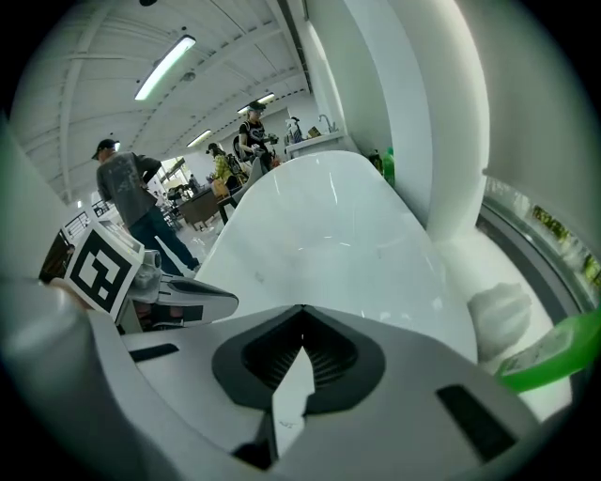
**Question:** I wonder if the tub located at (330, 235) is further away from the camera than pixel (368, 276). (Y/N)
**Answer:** Y

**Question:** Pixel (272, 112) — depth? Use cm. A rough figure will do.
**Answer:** 349cm

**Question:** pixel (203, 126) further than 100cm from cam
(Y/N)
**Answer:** Y

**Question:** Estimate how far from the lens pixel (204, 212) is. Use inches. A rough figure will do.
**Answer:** 111in

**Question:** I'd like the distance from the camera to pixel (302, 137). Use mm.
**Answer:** 1096mm

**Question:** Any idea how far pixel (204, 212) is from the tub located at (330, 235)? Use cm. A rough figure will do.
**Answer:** 312cm

